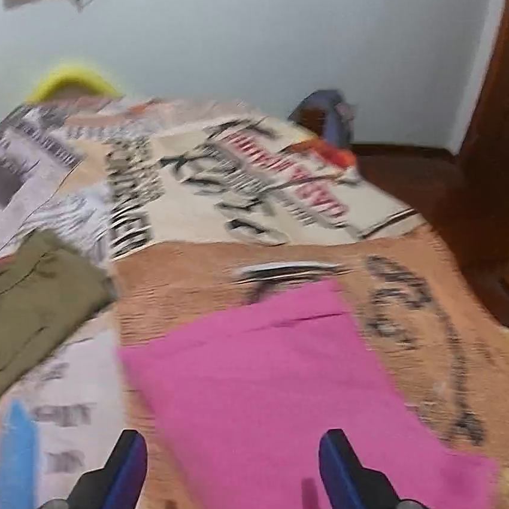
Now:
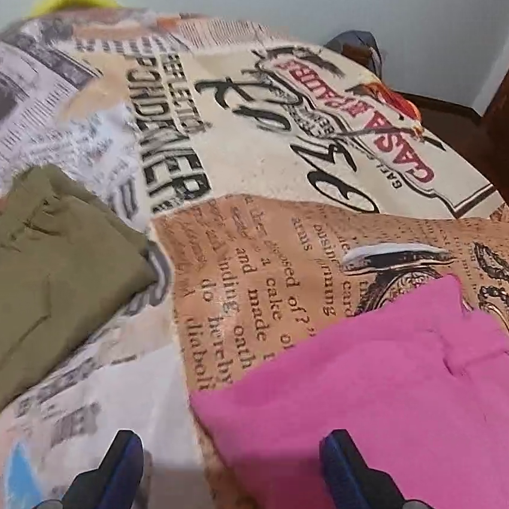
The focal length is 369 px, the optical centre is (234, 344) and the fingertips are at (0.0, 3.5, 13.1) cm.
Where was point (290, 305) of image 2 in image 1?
[190, 305]
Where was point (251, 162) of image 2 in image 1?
[184, 219]
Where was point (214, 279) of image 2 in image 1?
[142, 292]
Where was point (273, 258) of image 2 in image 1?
[185, 278]
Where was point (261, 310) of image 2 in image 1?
[170, 308]
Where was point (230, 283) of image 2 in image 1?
[152, 293]
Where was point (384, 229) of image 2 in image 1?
[285, 254]
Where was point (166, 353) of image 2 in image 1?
[108, 334]
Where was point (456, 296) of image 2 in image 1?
[330, 293]
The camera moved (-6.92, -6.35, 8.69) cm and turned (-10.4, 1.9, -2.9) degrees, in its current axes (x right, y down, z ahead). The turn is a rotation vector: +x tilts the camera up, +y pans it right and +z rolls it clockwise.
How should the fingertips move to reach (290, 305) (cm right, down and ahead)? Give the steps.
In image 1: (190, 305)
Lens distortion: small
With the camera's turn undone = (190, 305) rotated by (10.4, -1.9, 2.9) degrees = (179, 232)
Shift in x = 179 - 290 = -111 px
Pixels from centre = 179 - 234 = -55 px
Depth = (focal length · move right - pixels from centre · move ahead) / shift = (369 · (-6.92) - (-55) · 8.69) / (-111) = (-2553.48 - (-477.95)) / (-111) = -2075.53 / (-111) = 18.7 cm
Right of the camera = (x - centre x) · depth / focal length = (290 - 234) · 18.7 / 369 = 2.8 cm
Down from the camera = (y - centre y) · depth / focal length = (305 - 344) · 18.7 / 369 = -2.0 cm
Offset = (right, down, depth) - fingertips = (2.8, -2.0, 18.7) - (0.0, 3.5, 13.1) = (2.8, -5.5, 5.6) cm
Between the fingers? no
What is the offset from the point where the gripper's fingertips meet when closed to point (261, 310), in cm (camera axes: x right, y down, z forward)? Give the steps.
In image 1: (170, 308)
Lens distortion: small
With the camera's turn undone = (170, 308) rotated by (10.4, -1.9, 2.9) degrees = (158, 234)
Shift in x = 158 - 261 = -103 px
Pixels from centre = 158 - 234 = -76 px
Depth = (focal length · move right - pixels from centre · move ahead) / shift = (369 · (-6.92) - (-76) · 8.69) / (-103) = (-2553.48 - (-660.44)) / (-103) = -1893.04 / (-103) = 18.4 cm
Right of the camera = (x - centre x) · depth / focal length = (261 - 234) · 18.4 / 369 = 1.3 cm
Down from the camera = (y - centre y) · depth / focal length = (310 - 344) · 18.4 / 369 = -1.7 cm
Offset = (right, down, depth) - fingertips = (1.3, -1.7, 18.4) - (0.0, 3.5, 13.1) = (1.3, -5.2, 5.3) cm
Between the fingers? no
